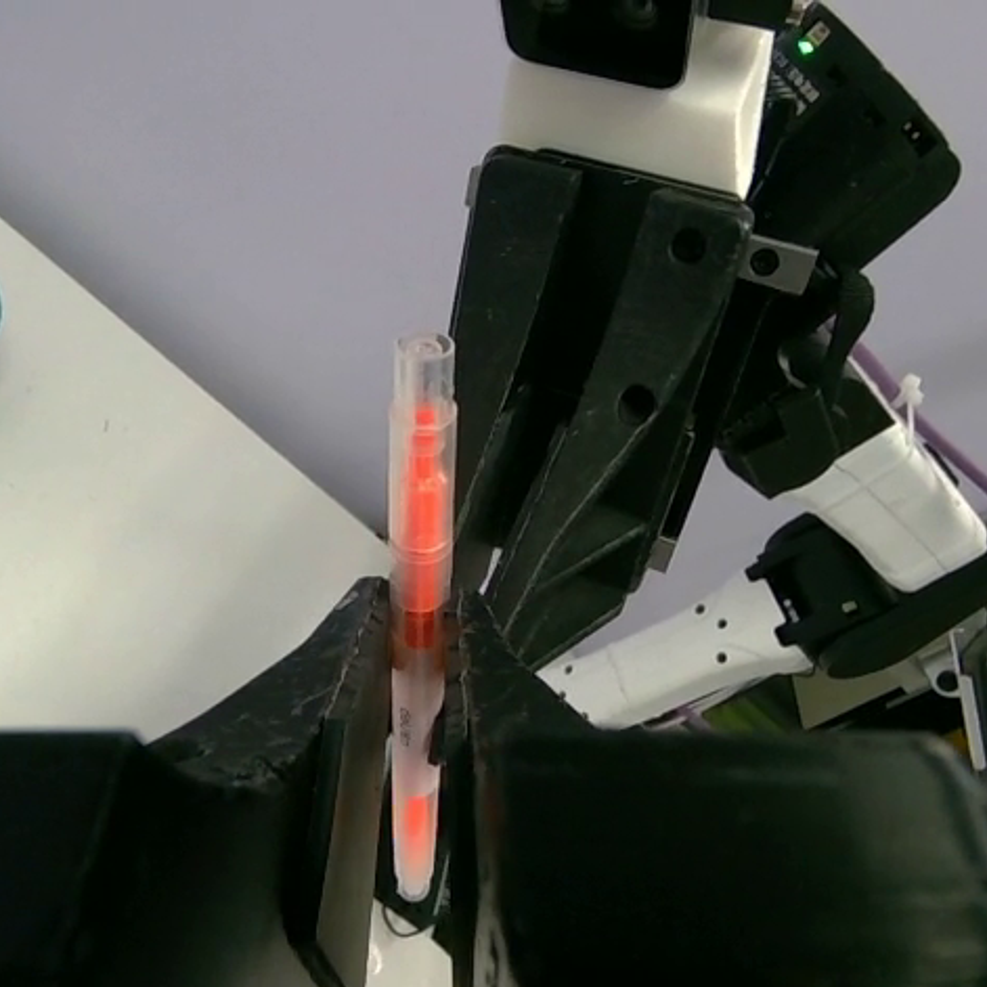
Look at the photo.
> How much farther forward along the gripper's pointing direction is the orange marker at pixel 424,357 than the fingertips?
1.2 cm
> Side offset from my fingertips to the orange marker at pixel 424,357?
right by 0.2 cm
